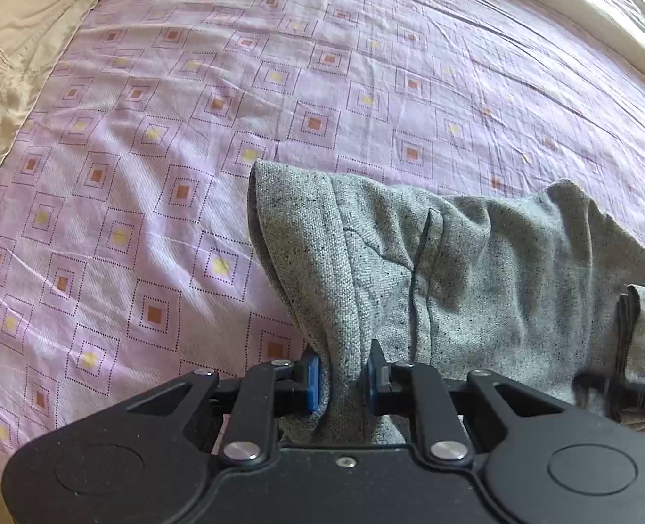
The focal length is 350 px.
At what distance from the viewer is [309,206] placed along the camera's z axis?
0.138 meters

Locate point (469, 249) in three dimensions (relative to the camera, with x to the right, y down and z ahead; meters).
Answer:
(0.091, -0.008, 0.204)

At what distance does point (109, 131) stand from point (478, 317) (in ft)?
1.027

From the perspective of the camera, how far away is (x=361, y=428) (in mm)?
131

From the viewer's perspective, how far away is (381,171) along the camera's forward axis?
0.259m

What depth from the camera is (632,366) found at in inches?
8.99

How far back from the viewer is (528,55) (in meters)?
0.364

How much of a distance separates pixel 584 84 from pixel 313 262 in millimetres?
555

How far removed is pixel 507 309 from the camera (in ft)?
0.702

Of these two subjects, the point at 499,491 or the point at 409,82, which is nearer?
the point at 499,491

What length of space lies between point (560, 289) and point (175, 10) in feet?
1.573

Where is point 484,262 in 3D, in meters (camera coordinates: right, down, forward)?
(0.111, 0.000, 0.223)

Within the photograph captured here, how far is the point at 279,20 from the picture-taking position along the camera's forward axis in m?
0.301

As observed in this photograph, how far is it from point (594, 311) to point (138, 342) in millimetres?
366

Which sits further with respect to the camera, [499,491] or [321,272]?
[321,272]

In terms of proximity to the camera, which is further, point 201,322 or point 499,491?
point 201,322

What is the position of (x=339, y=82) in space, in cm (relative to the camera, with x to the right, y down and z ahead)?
(1.3, -15.8, 28.1)

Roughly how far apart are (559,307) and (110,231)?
350 mm

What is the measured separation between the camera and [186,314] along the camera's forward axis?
206 millimetres

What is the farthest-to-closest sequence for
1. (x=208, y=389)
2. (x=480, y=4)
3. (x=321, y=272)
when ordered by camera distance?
(x=480, y=4)
(x=321, y=272)
(x=208, y=389)

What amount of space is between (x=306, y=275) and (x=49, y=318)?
200mm

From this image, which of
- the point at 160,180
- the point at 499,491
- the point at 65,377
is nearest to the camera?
the point at 499,491

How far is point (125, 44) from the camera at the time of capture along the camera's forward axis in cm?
27.0
